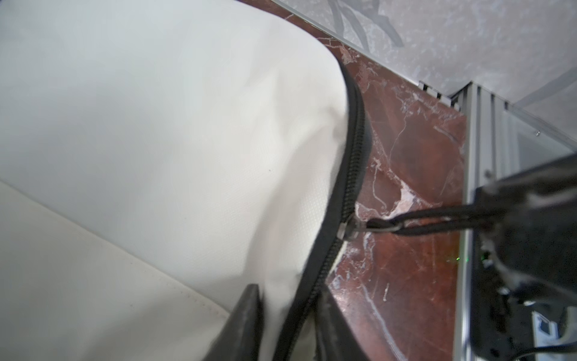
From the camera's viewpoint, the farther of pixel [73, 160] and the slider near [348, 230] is pixel [73, 160].
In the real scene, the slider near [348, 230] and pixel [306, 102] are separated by 67 millimeters, point to point.
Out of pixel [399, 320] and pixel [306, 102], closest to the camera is pixel [306, 102].
